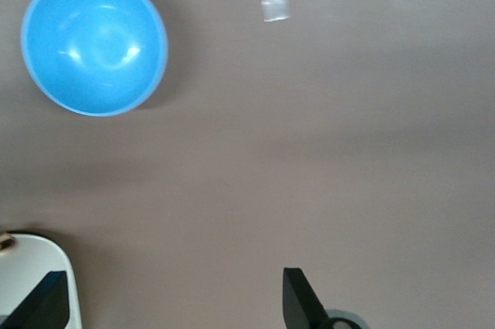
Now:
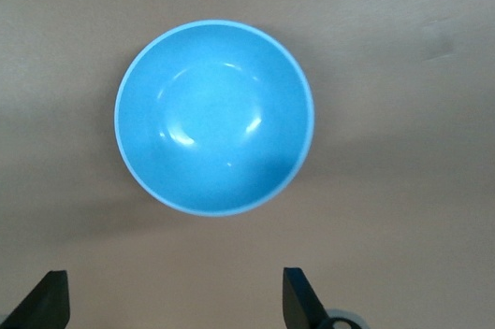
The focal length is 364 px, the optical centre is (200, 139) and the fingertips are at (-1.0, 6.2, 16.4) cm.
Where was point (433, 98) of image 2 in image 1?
[273, 50]
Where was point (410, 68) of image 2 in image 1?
[255, 25]
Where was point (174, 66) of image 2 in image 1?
[70, 8]
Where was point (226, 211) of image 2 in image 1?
[112, 112]
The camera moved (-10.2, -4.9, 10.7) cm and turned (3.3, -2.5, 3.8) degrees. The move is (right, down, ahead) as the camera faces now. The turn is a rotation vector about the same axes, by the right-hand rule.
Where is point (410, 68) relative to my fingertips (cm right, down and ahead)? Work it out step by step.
In image 1: (255, 25)
Lens distortion: small
With the camera's turn undone = (255, 25) rotated by (-3.3, 2.5, -3.8) degrees = (263, 43)
Parallax in x = 263 - 410 = -147 px
Pixels from centre = 263 - 200 = 63 px
Depth = (focal length × move right - pixels from centre × move ahead) / parallax = (364 × (-10.2) - 63 × 10.7) / (-147) = (-3712.8 - 674.1) / (-147) = -4386.9 / (-147) = 29.8 cm
Right of the camera ≈ 17.4 cm
Down from the camera ≈ -5.9 cm
From the fingertips = (right, down, depth) - fingertips = (17.4, -5.9, 29.8) - (-1.0, 6.2, 16.4) = (18.4, -12.1, 13.4) cm
Between the fingers? no
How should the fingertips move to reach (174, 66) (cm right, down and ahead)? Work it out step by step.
In image 1: (70, 8)
Lens distortion: small
With the camera's turn undone = (70, 8) rotated by (-3.3, 2.5, -3.8) degrees = (82, 41)
Parallax in x = 82 - 174 = -92 px
Pixels from centre = 82 - 200 = -118 px
Depth = (focal length × move right - pixels from centre × move ahead) / parallax = (364 × (-10.2) - (-118) × 10.7) / (-92) = (-3712.8 - (-1262.6)) / (-92) = -2450.2 / (-92) = 26.6 cm
Right of the camera = (x - centre x) × depth / focal length = (174 - 200) × 26.6 / 364 = -1.9 cm
Down from the camera = (y - centre y) × depth / focal length = (66 - 139) × 26.6 / 364 = -5.3 cm
From the fingertips = (right, down, depth) - fingertips = (-1.9, -5.3, 26.6) - (-1.0, 6.2, 16.4) = (-0.9, -11.5, 10.2) cm
Between the fingers? no
